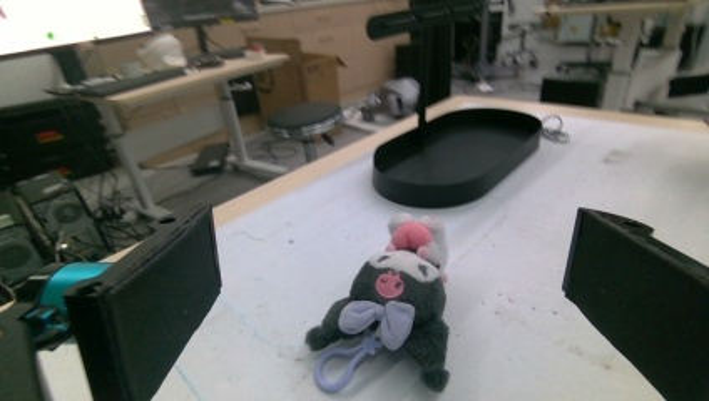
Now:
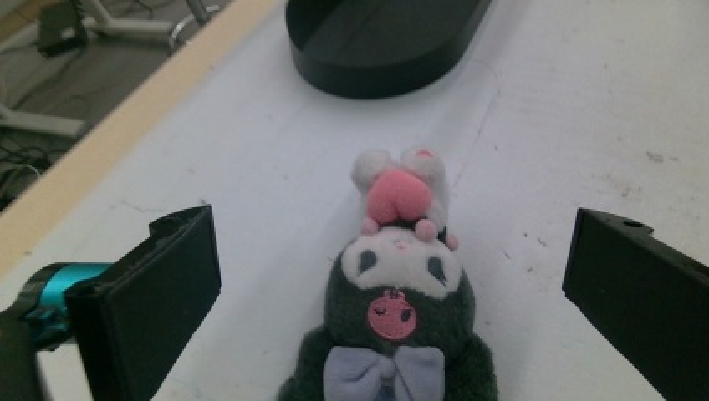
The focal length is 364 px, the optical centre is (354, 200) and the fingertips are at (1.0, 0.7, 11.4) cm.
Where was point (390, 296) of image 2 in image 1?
[391, 274]
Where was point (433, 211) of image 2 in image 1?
[431, 247]
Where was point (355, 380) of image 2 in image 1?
[359, 312]
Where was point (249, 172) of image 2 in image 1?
[325, 231]
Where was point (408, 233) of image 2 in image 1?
[412, 253]
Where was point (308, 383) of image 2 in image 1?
[329, 323]
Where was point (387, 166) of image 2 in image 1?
[409, 219]
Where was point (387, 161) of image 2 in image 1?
[410, 218]
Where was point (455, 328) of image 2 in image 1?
[426, 300]
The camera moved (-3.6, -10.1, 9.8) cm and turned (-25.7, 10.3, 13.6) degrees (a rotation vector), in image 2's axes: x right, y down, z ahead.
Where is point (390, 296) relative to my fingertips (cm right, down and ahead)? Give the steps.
In image 1: (391, 274)
Lens distortion: small
Corrected for the turn = (391, 274) rotated by (25.7, -10.3, -13.6) degrees = (322, 106)
Parallax in y = 106 - 296 = -190 px
Pixels from centre = 106 - 200 = -94 px
Depth = (focal length * move down - pixels from centre * move ahead) / parallax = (364 * (-10.1) - (-94) * 9.8) / (-190) = (-3676.4 - (-921.2)) / (-190) = -2755.2 / (-190) = 14.5 cm
Right of the camera = (x - centre x) * depth / focal length = (390 - 354) * 14.5 / 364 = 1.4 cm
Down from the camera = (y - centre y) * depth / focal length = (296 - 200) * 14.5 / 364 = 3.8 cm
From the fingertips = (right, down, depth) - fingertips = (1.4, 3.8, 14.5) - (1.0, 0.7, 11.4) = (0.4, 3.1, 3.1) cm
Would closing now pinch that exact spot? no
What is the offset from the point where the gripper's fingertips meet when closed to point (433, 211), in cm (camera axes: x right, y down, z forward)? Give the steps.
In image 1: (431, 247)
Lens distortion: small
Corrected for the turn = (431, 247) rotated by (25.7, -10.3, -13.6) degrees = (355, 69)
Parallax in y = 69 - 211 = -142 px
Pixels from centre = 69 - 200 = -131 px
Depth = (focal length * move down - pixels from centre * move ahead) / parallax = (364 * (-10.1) - (-131) * 9.8) / (-142) = (-3676.4 - (-1283.8)) / (-142) = -2392.6 / (-142) = 16.8 cm
Right of the camera = (x - centre x) * depth / focal length = (433 - 354) * 16.8 / 364 = 3.6 cm
Down from the camera = (y - centre y) * depth / focal length = (211 - 200) * 16.8 / 364 = 0.5 cm
From the fingertips = (right, down, depth) - fingertips = (3.6, 0.5, 16.8) - (1.0, 0.7, 11.4) = (2.6, -0.2, 5.4) cm
Would closing now pinch that exact spot? no
